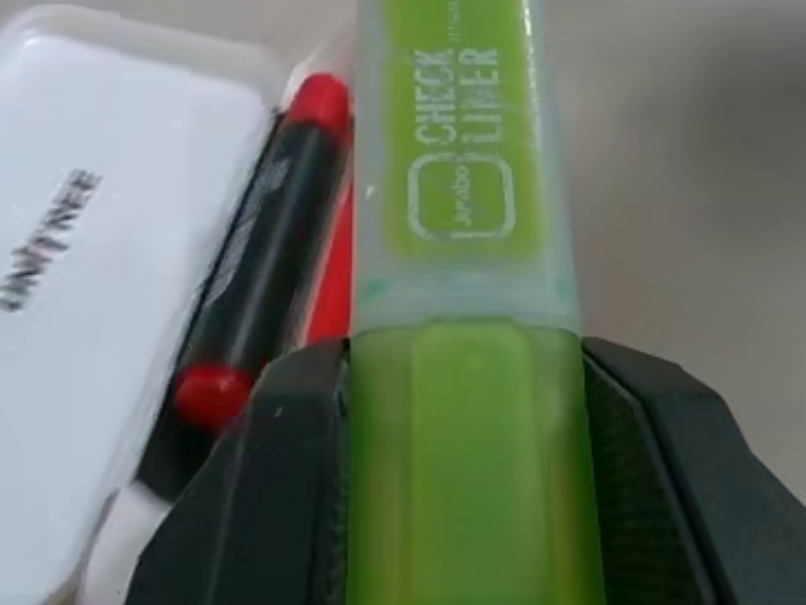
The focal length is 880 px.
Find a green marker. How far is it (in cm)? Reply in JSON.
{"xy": [474, 532], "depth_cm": 8.0}
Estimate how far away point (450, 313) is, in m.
0.091
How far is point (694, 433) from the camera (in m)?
0.072
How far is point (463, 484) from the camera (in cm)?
8.2
